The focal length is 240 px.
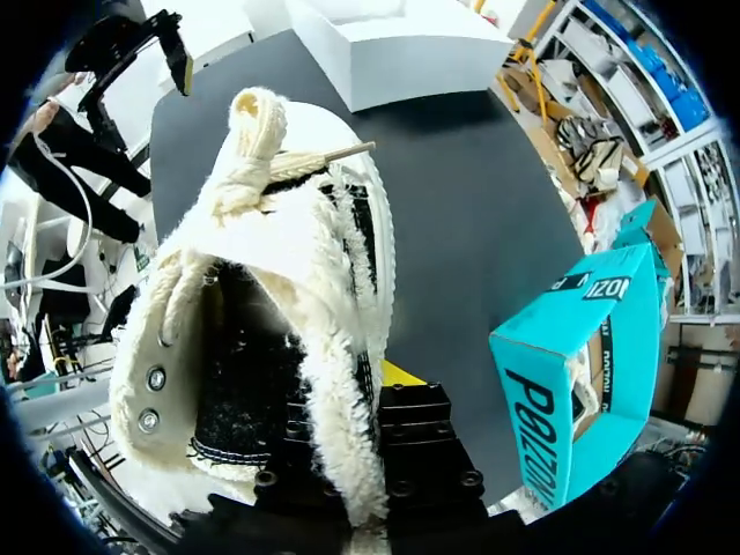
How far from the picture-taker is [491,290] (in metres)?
0.316

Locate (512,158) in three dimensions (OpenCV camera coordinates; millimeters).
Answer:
(245, -200, 336)

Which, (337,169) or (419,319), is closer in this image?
(337,169)

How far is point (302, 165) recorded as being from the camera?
0.261ft

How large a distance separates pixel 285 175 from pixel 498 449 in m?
0.477

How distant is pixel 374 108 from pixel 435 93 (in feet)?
0.392

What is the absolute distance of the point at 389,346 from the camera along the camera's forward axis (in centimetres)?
30.0

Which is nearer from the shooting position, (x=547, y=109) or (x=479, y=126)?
(x=479, y=126)

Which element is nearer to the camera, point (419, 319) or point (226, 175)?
point (226, 175)

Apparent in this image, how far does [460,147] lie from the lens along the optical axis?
0.330 metres

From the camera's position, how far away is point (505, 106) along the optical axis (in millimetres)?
347

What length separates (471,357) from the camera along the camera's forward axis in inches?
12.13

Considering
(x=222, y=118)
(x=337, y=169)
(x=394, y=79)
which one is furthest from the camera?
(x=222, y=118)

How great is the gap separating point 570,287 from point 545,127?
161.3 cm

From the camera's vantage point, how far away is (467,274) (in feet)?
1.035

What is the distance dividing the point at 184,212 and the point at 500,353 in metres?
0.519

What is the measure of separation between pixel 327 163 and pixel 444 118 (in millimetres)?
358

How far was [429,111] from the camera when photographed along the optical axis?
33.3 centimetres

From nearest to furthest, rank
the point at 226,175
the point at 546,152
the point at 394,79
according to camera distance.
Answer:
the point at 226,175, the point at 394,79, the point at 546,152

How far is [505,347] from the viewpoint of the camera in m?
0.271

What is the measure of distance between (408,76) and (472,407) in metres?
0.503

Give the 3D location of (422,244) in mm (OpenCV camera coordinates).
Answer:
(67, -39, 314)

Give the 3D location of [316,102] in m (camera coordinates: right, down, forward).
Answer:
(-0.090, -0.284, 0.322)
